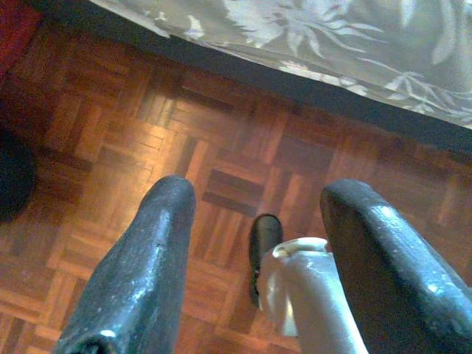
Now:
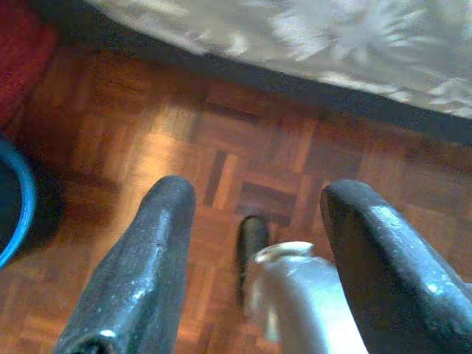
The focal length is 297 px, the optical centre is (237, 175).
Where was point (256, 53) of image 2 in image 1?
[214, 37]
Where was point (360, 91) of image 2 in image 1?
[320, 82]
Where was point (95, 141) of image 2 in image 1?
[69, 120]
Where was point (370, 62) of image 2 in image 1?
[323, 51]
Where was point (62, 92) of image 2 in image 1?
[40, 70]
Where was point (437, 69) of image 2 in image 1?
[387, 61]
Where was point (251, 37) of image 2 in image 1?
[204, 20]
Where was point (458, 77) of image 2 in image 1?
[410, 72]
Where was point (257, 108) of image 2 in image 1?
[231, 97]
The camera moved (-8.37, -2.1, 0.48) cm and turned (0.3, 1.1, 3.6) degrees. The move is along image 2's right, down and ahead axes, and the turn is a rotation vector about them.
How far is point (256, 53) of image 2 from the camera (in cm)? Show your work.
In image 1: (214, 37)
Lens distortion: small
Without the rotation = (214, 37) rotated by (-0.3, -1.1, -3.6) degrees = (200, 41)
Parallax in x = 200 - 256 = -56 px
Pixels from centre = 200 - 237 = -37 px
Depth = (focal length · move right - pixels from centre · move ahead) / parallax = (297 · (-8.37) - (-37) · 0.48) / (-56) = (-2485.89 - (-17.76)) / (-56) = -2468.13 / (-56) = 44.1 cm
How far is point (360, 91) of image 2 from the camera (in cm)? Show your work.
In image 1: (320, 82)
Lens distortion: small
Without the rotation = (320, 82) rotated by (-0.3, -1.1, -3.6) degrees = (308, 79)
Parallax in x = 308 - 360 = -52 px
Pixels from centre = 308 - 237 = 71 px
Depth = (focal length · move right - pixels from centre · move ahead) / parallax = (297 · (-8.37) - 71 · 0.48) / (-52) = (-2485.89 - 34.08) / (-52) = -2519.97 / (-52) = 48.5 cm
